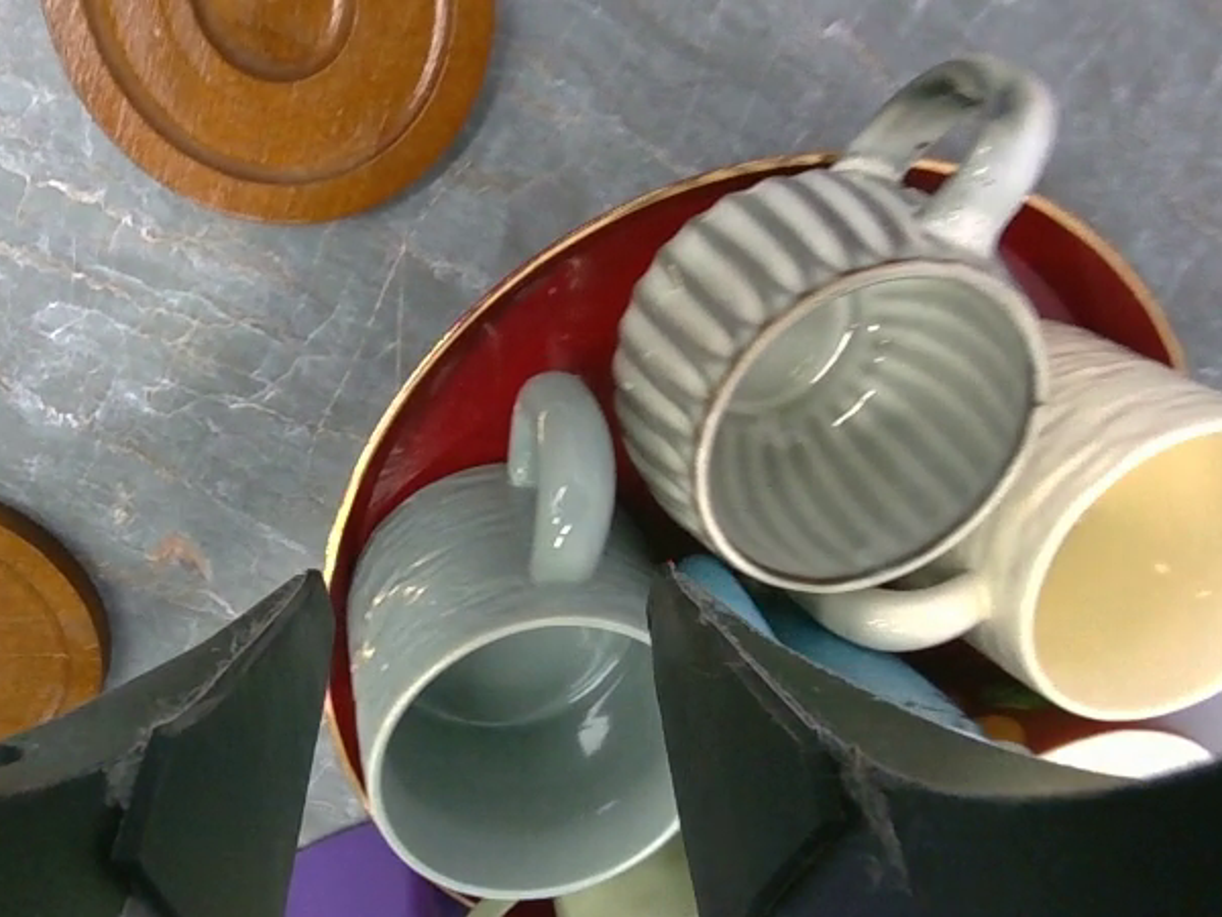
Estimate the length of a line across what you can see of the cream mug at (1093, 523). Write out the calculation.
Physical size ≈ 9.0 cm
Edges: (1022, 679), (1166, 368)
Size in pixels = √((1166 − 1022)² + (679 − 368)²) = 343 px
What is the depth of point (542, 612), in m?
0.205
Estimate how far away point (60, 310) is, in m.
0.247
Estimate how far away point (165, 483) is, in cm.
27.1
